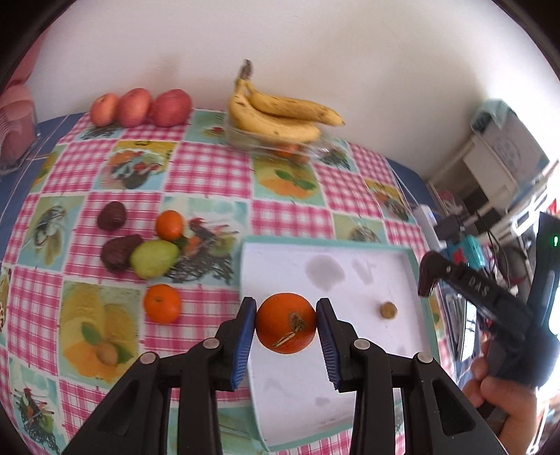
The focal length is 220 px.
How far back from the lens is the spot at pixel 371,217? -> 34.5 cm
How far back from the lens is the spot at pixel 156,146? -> 26.8 cm
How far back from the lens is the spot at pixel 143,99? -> 24.5 cm
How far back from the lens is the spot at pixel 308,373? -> 20.0 cm
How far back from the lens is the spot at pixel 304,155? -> 32.3 cm
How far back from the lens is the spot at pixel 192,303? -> 19.8 cm
